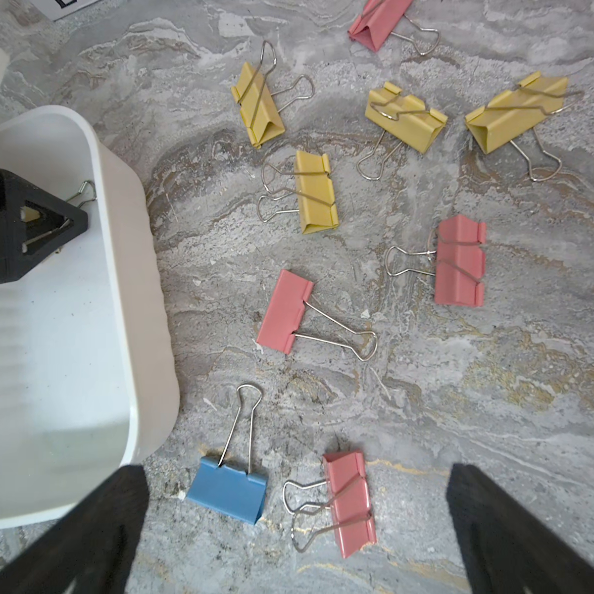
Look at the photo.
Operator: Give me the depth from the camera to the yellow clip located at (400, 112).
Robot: I'd say 20.6 cm.
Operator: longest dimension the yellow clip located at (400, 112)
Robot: It measures roughly 5.2 cm.
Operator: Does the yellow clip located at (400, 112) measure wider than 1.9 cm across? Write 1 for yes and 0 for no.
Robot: 1
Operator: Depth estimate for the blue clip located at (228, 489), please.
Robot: The blue clip located at (228, 489) sits about 22.7 cm away.
